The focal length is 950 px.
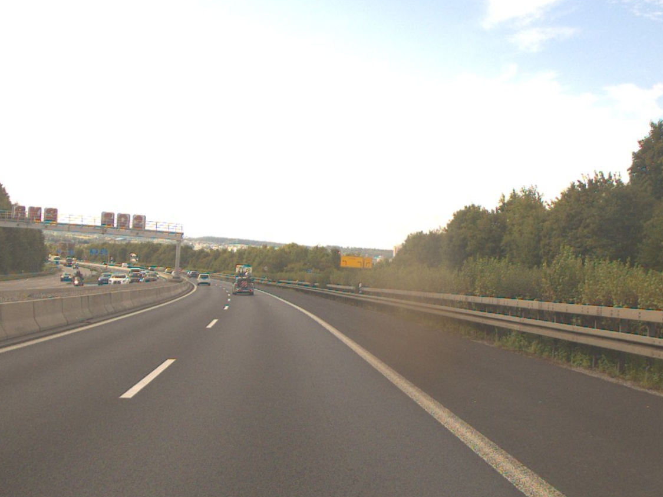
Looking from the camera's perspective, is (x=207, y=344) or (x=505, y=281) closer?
(x=207, y=344)

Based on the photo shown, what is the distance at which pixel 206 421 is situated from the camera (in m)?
10.3

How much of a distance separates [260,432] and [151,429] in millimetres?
1107

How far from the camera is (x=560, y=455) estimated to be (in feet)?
27.7

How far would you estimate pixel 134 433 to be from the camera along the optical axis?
9381 mm

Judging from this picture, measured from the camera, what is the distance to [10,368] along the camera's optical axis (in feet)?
51.8

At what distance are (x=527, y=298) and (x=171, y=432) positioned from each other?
651 inches

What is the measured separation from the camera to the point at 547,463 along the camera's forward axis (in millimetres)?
8106

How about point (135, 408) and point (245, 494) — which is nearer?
point (245, 494)

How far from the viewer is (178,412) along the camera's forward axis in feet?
35.7

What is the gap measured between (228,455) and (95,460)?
1152 mm

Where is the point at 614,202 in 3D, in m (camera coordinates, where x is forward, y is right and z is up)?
(72.58, 21.40, 3.32)

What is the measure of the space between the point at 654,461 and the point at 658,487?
3.59ft

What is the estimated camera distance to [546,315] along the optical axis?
23.6 m

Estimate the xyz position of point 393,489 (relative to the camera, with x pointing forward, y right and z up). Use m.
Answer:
(7.06, 0.46, -1.71)

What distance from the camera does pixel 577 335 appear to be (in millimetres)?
19217

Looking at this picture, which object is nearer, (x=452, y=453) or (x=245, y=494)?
(x=245, y=494)

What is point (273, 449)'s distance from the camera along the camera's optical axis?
8.49 m

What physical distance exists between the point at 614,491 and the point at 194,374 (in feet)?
30.3

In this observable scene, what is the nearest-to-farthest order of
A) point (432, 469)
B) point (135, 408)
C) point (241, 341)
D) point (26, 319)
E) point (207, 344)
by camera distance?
point (432, 469) < point (135, 408) < point (207, 344) < point (241, 341) < point (26, 319)

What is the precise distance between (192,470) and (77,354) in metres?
11.7

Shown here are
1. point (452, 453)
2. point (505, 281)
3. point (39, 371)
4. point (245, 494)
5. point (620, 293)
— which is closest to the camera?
point (245, 494)

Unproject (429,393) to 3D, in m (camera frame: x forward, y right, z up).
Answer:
(13.10, 1.35, -1.90)
